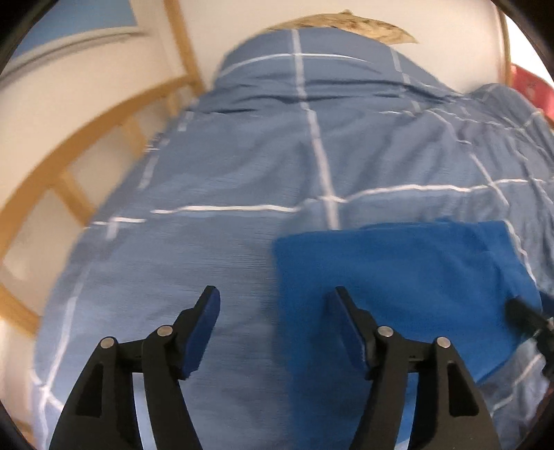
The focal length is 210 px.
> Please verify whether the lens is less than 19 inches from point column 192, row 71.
nope
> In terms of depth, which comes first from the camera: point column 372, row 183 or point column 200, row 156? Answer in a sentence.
Looking at point column 372, row 183 and point column 200, row 156, the camera sits closer to point column 372, row 183.
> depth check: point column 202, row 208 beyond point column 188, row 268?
yep
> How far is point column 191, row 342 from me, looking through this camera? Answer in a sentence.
From the viewpoint of this photo, point column 191, row 342 is 3 inches away.
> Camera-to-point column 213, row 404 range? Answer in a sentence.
Point column 213, row 404 has a depth from the camera of 5 inches.
